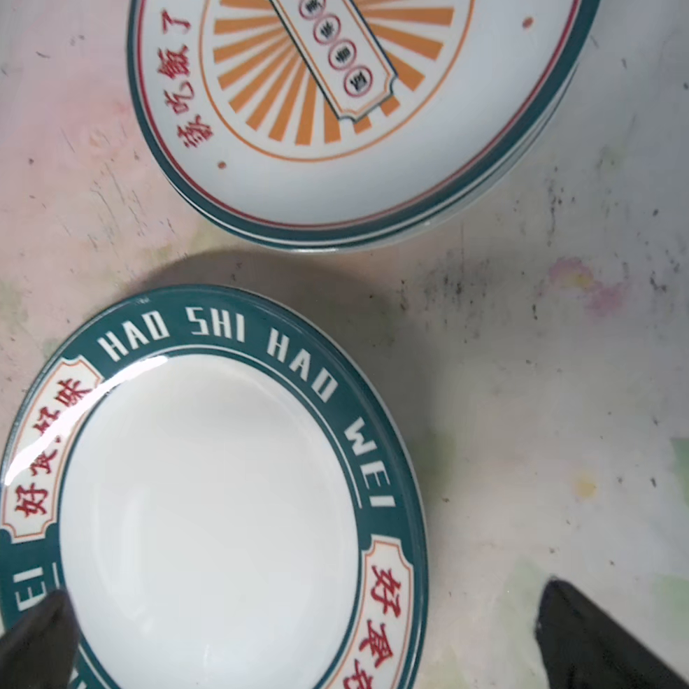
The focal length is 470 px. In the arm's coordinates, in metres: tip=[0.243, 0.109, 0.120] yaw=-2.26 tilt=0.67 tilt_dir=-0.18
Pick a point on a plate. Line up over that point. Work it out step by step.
Plate: pixel (209, 485)
Going straight down, the gripper lands at: (381, 513)
Offset right in the picture ≈ -0.085 m
Offset up in the picture ≈ 0.001 m
Picture right, in the arm's axes = (cos(yaw), sin(yaw)) = (cos(-2.26), sin(-2.26)) = (-0.636, -0.772)
Picture up, in the arm's axes = (-sin(yaw), cos(yaw)) = (0.772, -0.636)
Move = offset right × picture right + offset up × picture up = -0.085 × (-0.636, -0.772) + 0.001 × (0.772, -0.636) = (0.055, 0.065) m
New position = tip + move = (0.243, 0.109) + (0.055, 0.065) = (0.298, 0.174) m
Length of the move = √(0.055² + 0.065²) = 0.085 m
Lined up before the move (within 0.02 m)? 0.085 ≥ 0.02, so no
